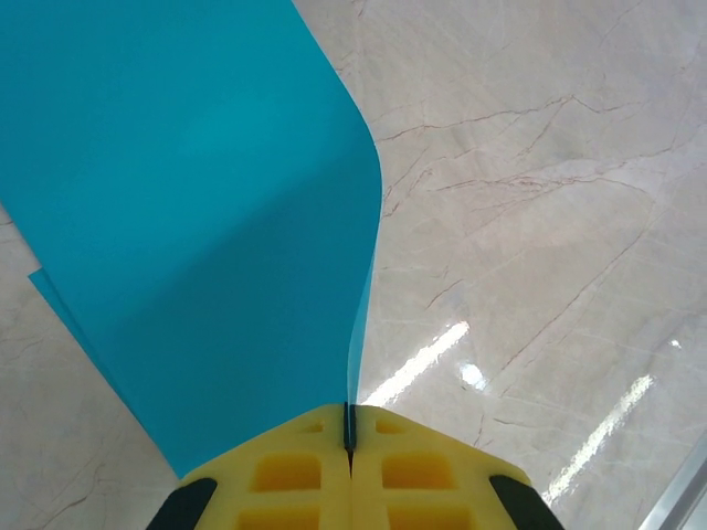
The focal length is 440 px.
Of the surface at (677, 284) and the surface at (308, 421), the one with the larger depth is the surface at (677, 284).
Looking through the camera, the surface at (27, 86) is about 114 millimetres away.
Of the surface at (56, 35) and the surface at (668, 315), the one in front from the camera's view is the surface at (56, 35).
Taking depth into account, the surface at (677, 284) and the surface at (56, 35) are 258 millimetres apart.
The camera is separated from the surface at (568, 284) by 177 millimetres.
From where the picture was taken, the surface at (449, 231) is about 160 millimetres away.
